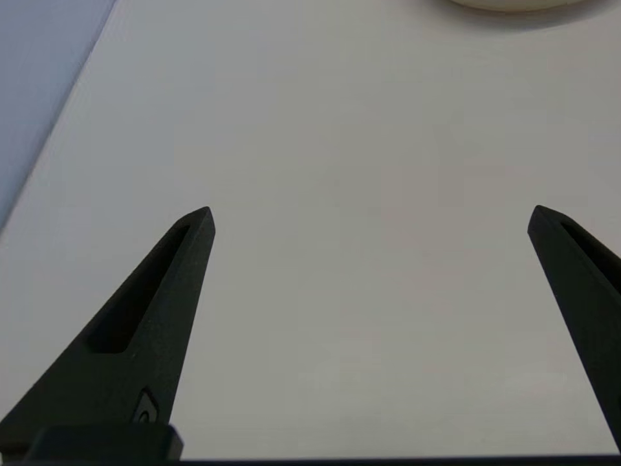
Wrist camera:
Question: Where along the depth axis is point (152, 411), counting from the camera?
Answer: 0.078 metres

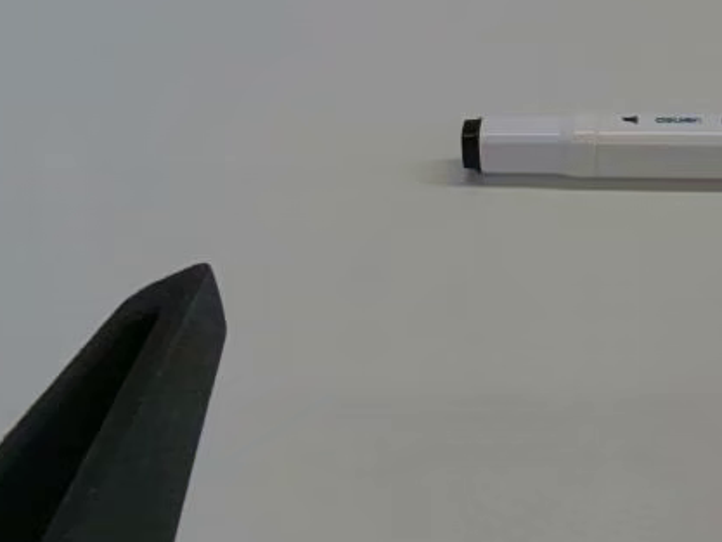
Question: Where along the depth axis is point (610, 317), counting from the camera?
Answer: 0.260 metres

